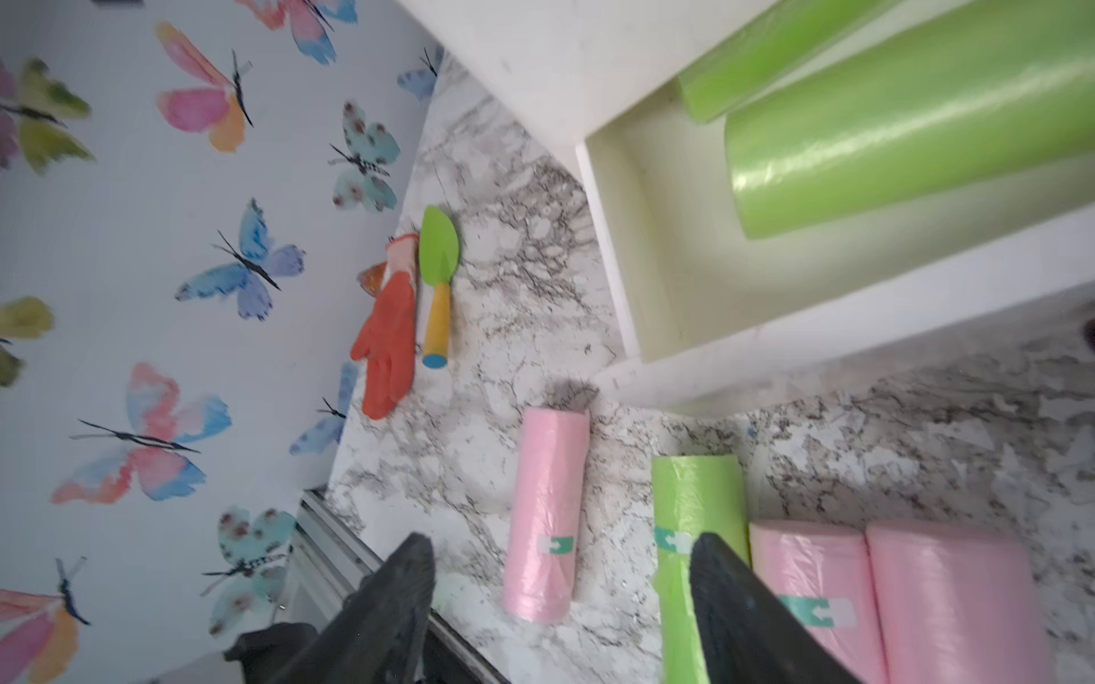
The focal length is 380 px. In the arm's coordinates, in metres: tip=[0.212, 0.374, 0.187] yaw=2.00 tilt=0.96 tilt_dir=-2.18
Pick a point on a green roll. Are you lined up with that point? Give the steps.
Green roll: pixel (699, 504)
Going straight down, the gripper lands at: (709, 516)
Gap right in the picture ≈ -0.004 m
Gap up in the picture ≈ 0.005 m
Picture right, in the arm's axes = (cos(yaw), sin(yaw)) = (cos(2.00), sin(2.00)) = (-0.416, 0.909)
Picture up, in the arm's axes = (-sin(yaw), cos(yaw)) = (-0.909, -0.416)
Move = gap right × picture right + gap up × picture up = -0.004 × (-0.416, 0.909) + 0.005 × (-0.909, -0.416) = (-0.003, -0.006) m
Target = tip + move = (0.212, 0.374) + (-0.003, -0.006) = (0.209, 0.368) m
Distance to move = √((-0.003)² + (-0.006)²) = 0.007 m
Lined up (within 0.02 m)? 0.007 < 0.02, so yes
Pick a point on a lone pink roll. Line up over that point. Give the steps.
Lone pink roll: pixel (544, 516)
Going straight down, the gripper lands at: (709, 516)
Gap right in the picture ≈ -0.109 m
Gap up in the picture ≈ -0.006 m
Picture right, in the arm's axes = (cos(yaw), sin(yaw)) = (cos(2.00), sin(2.00)) = (-0.416, 0.909)
Picture up, in the arm's axes = (-sin(yaw), cos(yaw)) = (-0.909, -0.416)
Move = gap right × picture right + gap up × picture up = -0.109 × (-0.416, 0.909) + (-0.006) × (-0.909, -0.416) = (0.051, -0.097) m
Target = tip + move = (0.212, 0.374) + (0.051, -0.097) = (0.263, 0.277) m
Distance to move = √(0.051² + (-0.097)²) = 0.110 m
Already lined up (within 0.02 m)? 0.110 ≥ 0.02, so no
